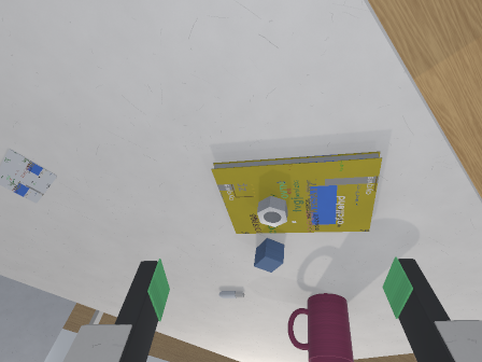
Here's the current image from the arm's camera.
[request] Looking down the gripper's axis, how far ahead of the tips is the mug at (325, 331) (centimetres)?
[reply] 15.4 centimetres
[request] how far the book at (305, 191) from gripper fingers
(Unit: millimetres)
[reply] 183 millimetres
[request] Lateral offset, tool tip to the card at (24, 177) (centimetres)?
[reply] Left 30.5 centimetres
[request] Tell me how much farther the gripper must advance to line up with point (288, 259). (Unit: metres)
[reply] 0.206 metres
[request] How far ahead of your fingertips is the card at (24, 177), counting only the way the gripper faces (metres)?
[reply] 0.217 metres
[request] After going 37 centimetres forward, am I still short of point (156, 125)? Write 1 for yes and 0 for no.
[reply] 0
